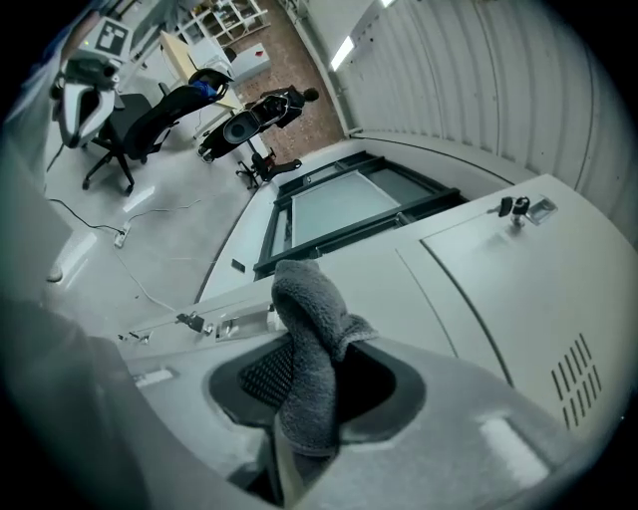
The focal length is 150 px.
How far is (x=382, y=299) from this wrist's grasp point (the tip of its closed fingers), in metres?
0.07

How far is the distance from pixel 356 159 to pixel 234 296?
3.70 meters

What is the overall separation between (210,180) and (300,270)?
2435 millimetres

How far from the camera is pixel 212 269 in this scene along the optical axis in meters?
1.33

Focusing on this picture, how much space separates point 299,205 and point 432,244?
8.021 ft

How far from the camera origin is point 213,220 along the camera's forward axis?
5.157 feet

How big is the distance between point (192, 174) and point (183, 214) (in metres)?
0.66

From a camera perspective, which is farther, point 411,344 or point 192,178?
point 192,178

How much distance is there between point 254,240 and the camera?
1750 millimetres

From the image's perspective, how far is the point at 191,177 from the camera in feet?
4.46

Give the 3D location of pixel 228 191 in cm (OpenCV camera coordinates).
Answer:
(-143.3, -102.0, 202.9)

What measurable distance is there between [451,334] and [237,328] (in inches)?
8.75

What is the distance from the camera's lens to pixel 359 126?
3.18 metres

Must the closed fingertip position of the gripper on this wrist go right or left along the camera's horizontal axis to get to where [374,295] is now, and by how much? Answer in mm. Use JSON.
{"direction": "right", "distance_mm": 57}

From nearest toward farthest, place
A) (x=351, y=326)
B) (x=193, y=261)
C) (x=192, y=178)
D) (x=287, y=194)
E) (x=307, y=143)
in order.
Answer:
(x=351, y=326)
(x=193, y=261)
(x=192, y=178)
(x=287, y=194)
(x=307, y=143)

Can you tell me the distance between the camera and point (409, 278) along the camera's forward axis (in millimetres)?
130

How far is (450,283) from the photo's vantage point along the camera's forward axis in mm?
109

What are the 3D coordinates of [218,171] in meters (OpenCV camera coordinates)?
(-1.582, -1.327, 1.893)

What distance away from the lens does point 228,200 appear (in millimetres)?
1966

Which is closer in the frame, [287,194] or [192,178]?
[192,178]

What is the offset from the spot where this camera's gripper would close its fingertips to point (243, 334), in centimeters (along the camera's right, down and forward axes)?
(-8.5, 4.0, 5.1)

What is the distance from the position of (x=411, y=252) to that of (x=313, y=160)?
3.70 m

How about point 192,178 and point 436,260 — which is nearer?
point 436,260

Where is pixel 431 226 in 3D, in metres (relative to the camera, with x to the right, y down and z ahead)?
(0.135, -0.037, 0.158)

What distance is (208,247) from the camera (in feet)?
4.54

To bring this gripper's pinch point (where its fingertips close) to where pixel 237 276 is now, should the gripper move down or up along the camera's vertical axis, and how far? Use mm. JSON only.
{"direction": "down", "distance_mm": 124}

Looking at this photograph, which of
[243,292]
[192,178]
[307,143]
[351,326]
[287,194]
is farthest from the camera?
[307,143]
